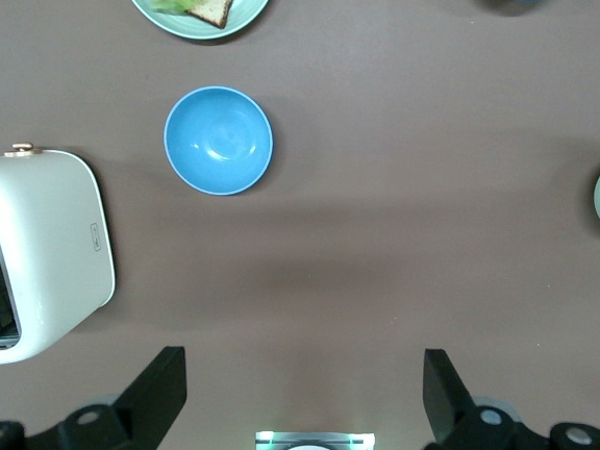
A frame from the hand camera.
Does moving the toaster to the image centre require decreasing its x-coordinate? Answer: No.
To keep a napkin apart from the toaster, which side of the photo, right or left, should it be placed on? Answer: Right.
